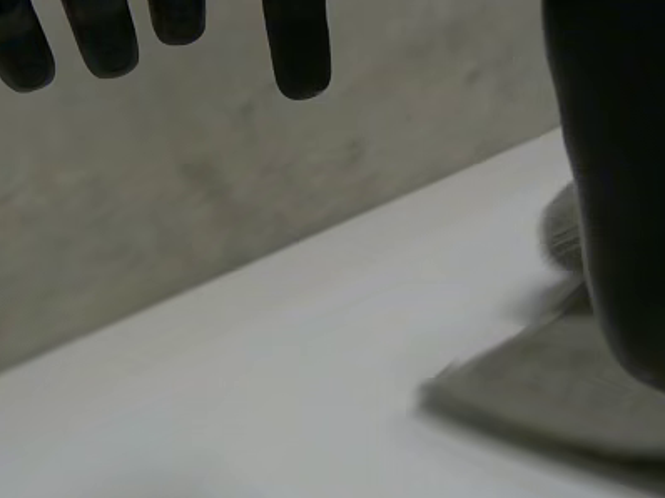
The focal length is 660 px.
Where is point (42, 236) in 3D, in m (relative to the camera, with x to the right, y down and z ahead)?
(-0.259, -0.011, 0.572)

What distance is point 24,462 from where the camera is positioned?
1.335 feet

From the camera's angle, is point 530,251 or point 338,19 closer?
point 530,251

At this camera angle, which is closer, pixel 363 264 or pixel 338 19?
pixel 363 264

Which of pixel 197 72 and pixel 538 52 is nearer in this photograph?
pixel 197 72

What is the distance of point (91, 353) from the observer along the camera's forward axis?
0.56 m

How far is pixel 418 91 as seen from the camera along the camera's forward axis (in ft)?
2.58

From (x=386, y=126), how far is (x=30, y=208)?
0.40m

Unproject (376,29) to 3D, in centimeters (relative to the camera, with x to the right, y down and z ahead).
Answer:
(5.0, -24.9, 74.6)

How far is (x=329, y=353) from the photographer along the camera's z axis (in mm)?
432

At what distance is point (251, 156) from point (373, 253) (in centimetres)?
17.4

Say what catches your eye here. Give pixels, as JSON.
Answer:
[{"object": "towel", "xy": [634, 403]}]

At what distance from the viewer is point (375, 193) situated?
764 mm

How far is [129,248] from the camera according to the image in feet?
2.02

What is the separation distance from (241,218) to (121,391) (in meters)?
0.26

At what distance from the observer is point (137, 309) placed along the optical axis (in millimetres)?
625

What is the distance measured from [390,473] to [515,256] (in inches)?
9.36

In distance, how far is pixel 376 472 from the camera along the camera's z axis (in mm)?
312
